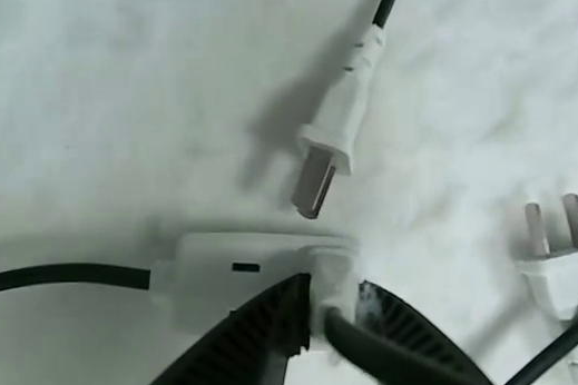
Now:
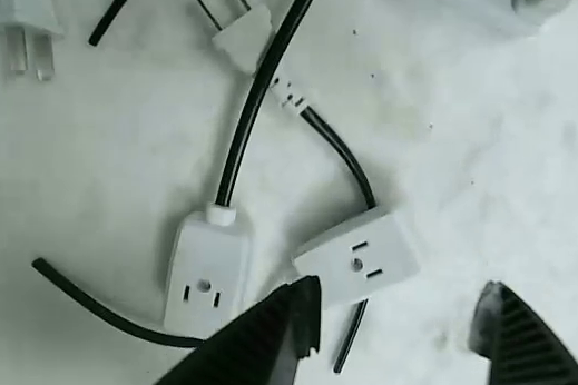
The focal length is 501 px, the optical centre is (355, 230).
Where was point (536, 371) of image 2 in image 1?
on the gripper
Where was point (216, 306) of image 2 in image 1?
out of view
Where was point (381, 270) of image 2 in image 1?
out of view
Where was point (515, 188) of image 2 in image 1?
out of view
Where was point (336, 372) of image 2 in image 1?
out of view
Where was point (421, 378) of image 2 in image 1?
out of view
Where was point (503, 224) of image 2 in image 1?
out of view
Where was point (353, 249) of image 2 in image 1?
out of view
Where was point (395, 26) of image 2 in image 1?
out of view
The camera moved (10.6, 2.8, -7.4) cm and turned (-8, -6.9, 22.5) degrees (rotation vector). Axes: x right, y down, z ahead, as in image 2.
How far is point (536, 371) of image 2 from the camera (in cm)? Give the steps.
Same point in image 1: it moves with the camera, so can't triangulate
Depth ~ 9.6 cm
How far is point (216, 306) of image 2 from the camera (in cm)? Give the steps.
Same point in image 1: out of view, so can't triangulate
Depth ~ 19.6 cm
